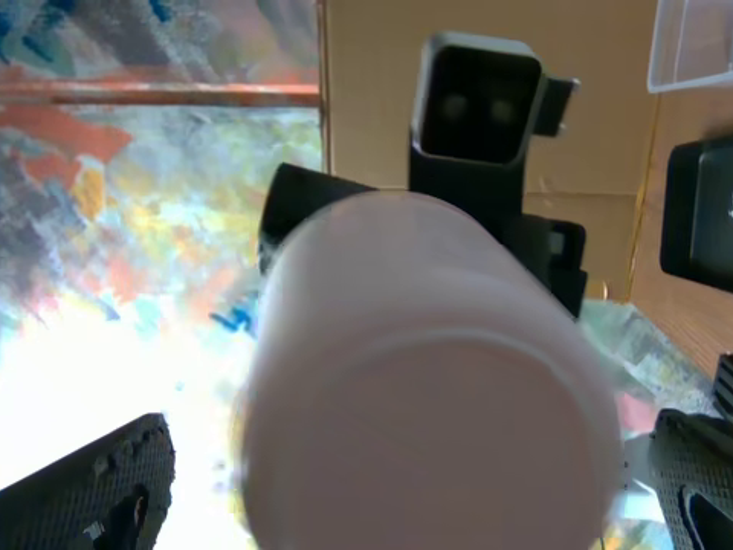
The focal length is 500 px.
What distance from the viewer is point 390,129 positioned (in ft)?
2.998

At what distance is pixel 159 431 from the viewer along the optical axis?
9.3cm

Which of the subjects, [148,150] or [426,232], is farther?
[148,150]

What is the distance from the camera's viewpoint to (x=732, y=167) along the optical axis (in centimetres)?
60.2

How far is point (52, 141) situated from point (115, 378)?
0.539 m

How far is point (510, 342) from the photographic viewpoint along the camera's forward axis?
64 mm

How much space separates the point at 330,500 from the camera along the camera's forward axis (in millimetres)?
65

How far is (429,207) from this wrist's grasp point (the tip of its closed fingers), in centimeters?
5.5

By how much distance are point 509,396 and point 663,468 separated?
48 mm

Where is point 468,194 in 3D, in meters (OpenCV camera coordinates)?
(0.040, -0.031, 0.190)

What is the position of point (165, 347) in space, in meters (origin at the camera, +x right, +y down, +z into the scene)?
(-0.452, 0.164, 1.153)

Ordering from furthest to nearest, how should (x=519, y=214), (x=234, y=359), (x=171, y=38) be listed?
(x=234, y=359) → (x=171, y=38) → (x=519, y=214)

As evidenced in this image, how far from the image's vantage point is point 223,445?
3.982 feet

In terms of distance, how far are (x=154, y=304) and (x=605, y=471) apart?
3.837 feet

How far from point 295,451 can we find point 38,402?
1.452 m

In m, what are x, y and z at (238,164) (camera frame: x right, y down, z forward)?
(-0.250, -0.219, 0.998)

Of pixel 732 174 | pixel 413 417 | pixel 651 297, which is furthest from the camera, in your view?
pixel 651 297

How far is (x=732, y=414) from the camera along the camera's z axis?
55.7 centimetres

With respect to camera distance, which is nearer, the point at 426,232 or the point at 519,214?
the point at 426,232

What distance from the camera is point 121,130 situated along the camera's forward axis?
101.5cm

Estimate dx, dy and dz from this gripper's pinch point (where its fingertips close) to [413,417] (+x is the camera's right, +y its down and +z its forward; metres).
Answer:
(0.000, -0.016, -0.030)

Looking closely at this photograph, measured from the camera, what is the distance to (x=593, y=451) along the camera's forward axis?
2.55 inches

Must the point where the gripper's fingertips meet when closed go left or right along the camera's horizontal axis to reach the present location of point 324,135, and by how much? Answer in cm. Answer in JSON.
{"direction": "left", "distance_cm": 8.4}

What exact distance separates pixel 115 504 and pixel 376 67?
0.906 meters

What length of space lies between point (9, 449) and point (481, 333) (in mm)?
1601

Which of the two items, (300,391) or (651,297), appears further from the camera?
(651,297)

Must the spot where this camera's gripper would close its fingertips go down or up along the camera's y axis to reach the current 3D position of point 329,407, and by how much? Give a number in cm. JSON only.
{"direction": "up", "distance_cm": 1.7}
